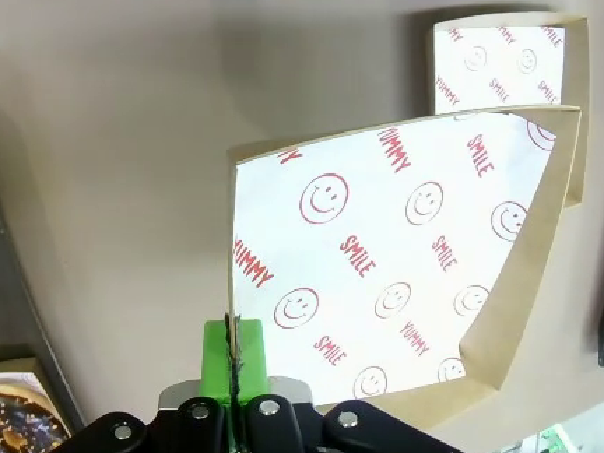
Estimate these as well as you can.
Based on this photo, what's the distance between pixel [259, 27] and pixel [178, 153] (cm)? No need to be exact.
9
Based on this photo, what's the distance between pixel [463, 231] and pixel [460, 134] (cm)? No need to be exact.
4
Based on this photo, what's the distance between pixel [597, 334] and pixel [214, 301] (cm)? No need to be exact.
41
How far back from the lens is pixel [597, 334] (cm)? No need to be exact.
48
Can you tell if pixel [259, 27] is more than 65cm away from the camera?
No
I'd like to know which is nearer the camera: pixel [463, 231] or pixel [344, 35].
pixel [463, 231]
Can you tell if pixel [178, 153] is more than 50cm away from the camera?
No
